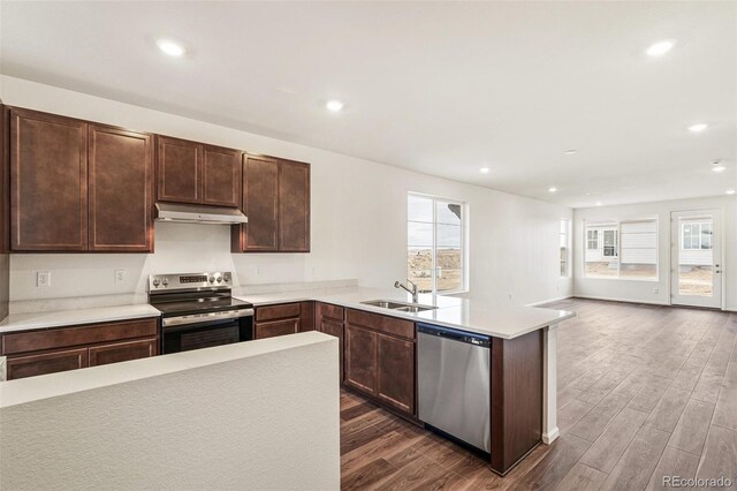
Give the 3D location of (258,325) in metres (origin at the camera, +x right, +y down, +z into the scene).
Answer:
(-1.05, 0.76, 3.37)

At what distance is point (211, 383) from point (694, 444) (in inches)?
135

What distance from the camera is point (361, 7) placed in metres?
1.87

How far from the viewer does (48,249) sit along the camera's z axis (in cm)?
262

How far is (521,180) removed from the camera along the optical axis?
20.7ft

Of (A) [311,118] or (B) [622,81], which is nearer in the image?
(B) [622,81]

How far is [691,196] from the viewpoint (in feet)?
26.6

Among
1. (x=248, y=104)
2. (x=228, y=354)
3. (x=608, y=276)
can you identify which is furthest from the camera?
(x=608, y=276)

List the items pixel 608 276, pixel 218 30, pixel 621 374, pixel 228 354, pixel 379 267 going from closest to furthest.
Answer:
pixel 228 354 → pixel 218 30 → pixel 621 374 → pixel 379 267 → pixel 608 276

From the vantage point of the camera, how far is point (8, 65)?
251 cm

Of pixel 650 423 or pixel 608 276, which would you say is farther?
pixel 608 276

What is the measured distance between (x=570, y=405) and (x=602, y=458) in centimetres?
85

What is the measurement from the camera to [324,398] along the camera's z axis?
1329mm

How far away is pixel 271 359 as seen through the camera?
118cm

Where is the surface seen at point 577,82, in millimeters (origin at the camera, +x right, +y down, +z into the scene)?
(1579, -1231, 2662)

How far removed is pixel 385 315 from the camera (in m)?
3.07

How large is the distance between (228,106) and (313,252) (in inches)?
76.2

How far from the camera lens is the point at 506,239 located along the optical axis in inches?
299

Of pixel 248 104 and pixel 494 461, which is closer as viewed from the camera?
pixel 494 461

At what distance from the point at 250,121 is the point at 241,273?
1611mm

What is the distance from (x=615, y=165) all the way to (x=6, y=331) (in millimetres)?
6839

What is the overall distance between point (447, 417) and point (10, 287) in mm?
3438

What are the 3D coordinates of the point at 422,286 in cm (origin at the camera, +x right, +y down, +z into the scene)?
(91, 69, 597)
